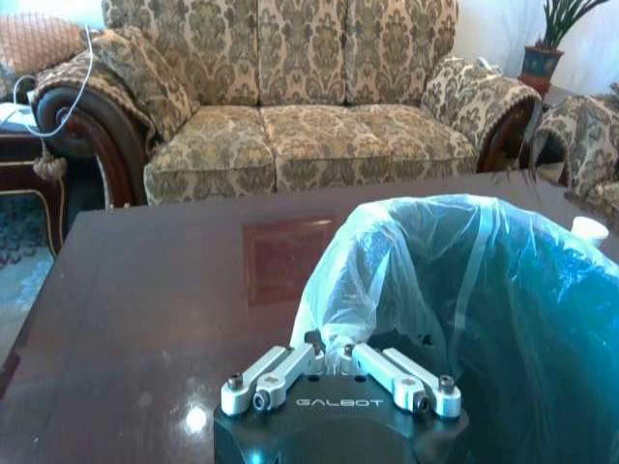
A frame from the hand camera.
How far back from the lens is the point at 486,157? ~165.1 cm.
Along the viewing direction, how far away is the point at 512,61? ~258.6 cm.
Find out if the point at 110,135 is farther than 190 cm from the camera No.
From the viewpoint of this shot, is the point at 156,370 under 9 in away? No.
